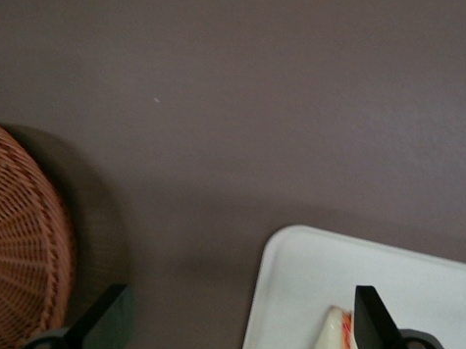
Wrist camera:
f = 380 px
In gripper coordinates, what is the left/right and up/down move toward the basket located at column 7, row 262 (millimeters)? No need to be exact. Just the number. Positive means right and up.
(-256, -77)
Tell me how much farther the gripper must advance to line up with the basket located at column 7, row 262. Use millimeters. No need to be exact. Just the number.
209
